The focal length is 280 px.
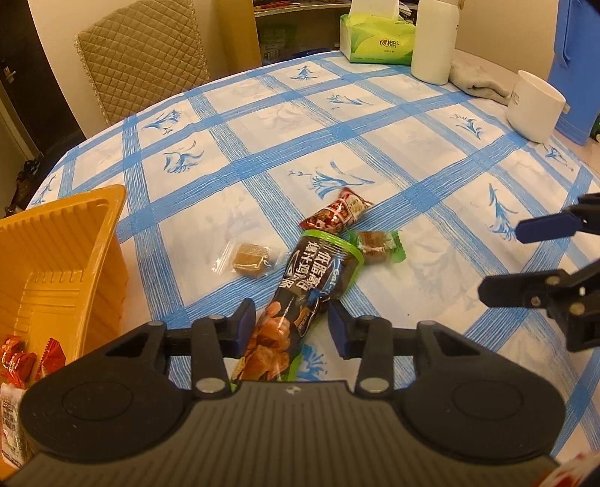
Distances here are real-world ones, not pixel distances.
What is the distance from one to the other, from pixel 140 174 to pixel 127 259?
0.111 metres

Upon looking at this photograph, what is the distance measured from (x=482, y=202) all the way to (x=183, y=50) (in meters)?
0.992

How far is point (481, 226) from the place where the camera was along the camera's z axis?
196mm

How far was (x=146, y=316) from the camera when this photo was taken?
174 mm

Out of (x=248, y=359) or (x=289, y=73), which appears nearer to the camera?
(x=248, y=359)

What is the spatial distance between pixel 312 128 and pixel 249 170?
0.089m

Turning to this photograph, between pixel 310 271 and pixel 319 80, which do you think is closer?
pixel 310 271

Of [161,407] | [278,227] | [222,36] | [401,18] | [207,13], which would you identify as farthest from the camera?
[222,36]

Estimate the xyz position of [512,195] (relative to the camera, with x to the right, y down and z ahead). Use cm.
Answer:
(21.9, -4.1, 21.3)

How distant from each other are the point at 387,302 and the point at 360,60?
1.378 ft

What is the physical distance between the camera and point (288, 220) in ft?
0.701

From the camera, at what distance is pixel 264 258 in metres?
0.184

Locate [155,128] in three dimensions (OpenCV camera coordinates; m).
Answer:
(-0.186, -0.148, 0.326)

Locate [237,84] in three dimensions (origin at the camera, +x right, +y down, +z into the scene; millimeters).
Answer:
(-85, -234, 378)

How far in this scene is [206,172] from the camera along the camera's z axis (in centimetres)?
25.5

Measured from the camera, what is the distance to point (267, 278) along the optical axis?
0.611 ft

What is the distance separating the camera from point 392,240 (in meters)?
0.179

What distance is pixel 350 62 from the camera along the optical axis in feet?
1.340

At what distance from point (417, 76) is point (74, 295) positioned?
20.84 inches

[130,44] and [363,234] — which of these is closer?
[363,234]

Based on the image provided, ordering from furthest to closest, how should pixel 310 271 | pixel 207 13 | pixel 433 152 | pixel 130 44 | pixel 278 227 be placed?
pixel 207 13, pixel 130 44, pixel 433 152, pixel 278 227, pixel 310 271

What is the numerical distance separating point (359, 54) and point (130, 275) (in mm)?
463

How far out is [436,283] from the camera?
173 millimetres
